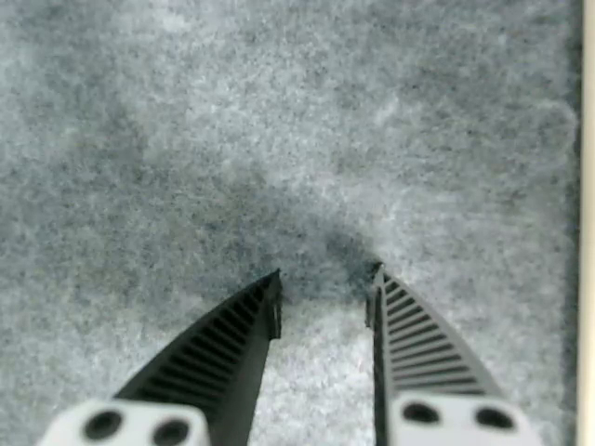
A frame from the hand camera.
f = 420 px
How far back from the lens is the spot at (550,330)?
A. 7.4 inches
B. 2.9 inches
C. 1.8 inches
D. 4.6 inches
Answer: D.
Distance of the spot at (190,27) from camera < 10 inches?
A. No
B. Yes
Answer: B.
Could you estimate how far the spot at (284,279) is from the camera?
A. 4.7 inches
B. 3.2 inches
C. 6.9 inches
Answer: A.
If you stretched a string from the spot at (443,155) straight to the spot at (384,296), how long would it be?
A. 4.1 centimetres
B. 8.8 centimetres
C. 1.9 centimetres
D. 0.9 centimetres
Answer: A.
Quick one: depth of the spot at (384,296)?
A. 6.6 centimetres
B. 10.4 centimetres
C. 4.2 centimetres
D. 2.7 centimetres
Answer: B.
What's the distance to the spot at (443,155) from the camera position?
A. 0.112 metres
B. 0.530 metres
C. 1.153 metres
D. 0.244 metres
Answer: A.
